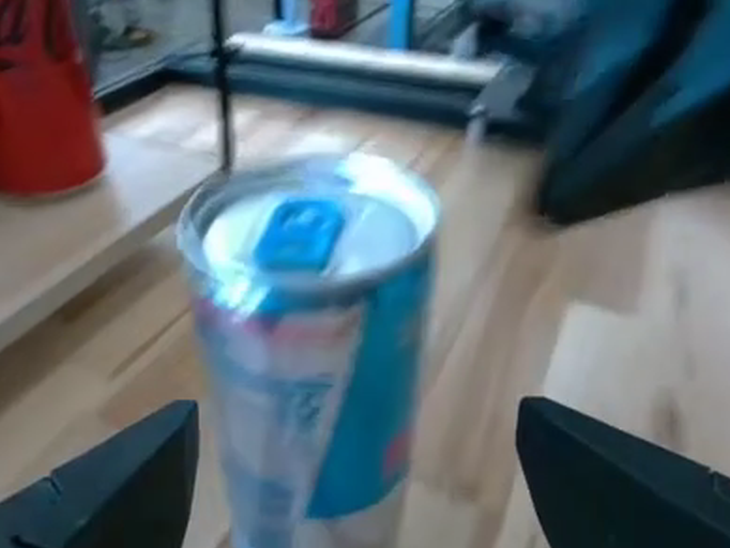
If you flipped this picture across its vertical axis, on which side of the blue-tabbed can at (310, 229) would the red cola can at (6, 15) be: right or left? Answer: right
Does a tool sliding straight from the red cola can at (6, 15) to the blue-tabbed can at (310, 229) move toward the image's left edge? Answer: no
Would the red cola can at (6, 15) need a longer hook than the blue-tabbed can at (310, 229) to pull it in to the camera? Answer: yes
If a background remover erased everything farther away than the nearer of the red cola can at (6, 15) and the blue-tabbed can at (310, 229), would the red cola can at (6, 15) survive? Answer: no
